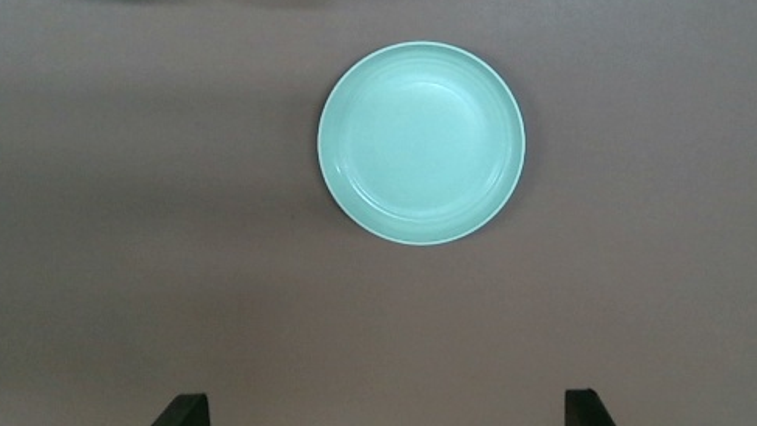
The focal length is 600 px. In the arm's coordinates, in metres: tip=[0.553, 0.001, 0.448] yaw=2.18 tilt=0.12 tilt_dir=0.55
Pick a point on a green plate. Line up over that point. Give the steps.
Green plate: at (422, 129)
Going straight down, the gripper lands at: (425, 120)
Error right in the image ≈ -0.004 m
Error up in the image ≈ -0.008 m
Image right, in the arm's axes = (cos(yaw), sin(yaw)) = (cos(2.18), sin(2.18)) = (-0.572, 0.820)
Image up, in the arm's axes = (-sin(yaw), cos(yaw)) = (-0.820, -0.572)
Move = error right × image right + error up × image up = -0.004 × (-0.572, 0.820) + (-0.008) × (-0.820, -0.572) = (0.009, 0.001) m
New position = tip + move = (0.553, 0.001) + (0.009, 0.001) = (0.562, 0.002) m
Length of the move = √(0.009² + 0.001²) = 0.009 m
Lined up before the move (within 0.02 m)? 0.009 < 0.02, so yes
